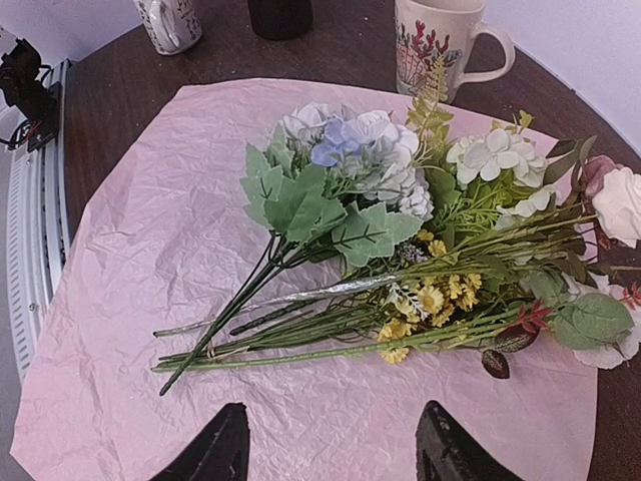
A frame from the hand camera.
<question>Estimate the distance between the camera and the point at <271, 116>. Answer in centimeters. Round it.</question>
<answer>37 cm</answer>
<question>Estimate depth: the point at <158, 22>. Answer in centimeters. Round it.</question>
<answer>40 cm</answer>
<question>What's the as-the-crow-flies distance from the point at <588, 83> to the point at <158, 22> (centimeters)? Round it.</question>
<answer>67 cm</answer>
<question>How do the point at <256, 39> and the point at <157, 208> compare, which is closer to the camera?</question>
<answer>the point at <157, 208></answer>
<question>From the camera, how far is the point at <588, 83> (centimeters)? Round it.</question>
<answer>38 cm</answer>
